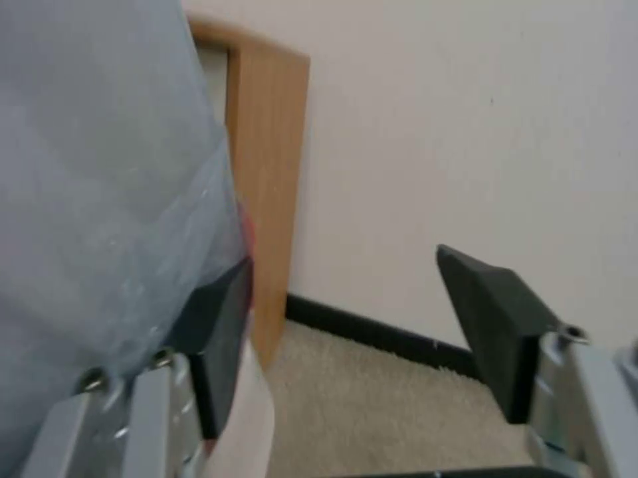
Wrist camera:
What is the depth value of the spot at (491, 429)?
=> around 679 millimeters
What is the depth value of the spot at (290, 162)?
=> around 584 millimeters
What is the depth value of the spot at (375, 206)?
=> around 708 millimeters
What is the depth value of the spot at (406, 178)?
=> around 681 millimeters
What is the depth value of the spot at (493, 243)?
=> around 690 millimeters
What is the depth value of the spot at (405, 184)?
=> around 685 millimeters
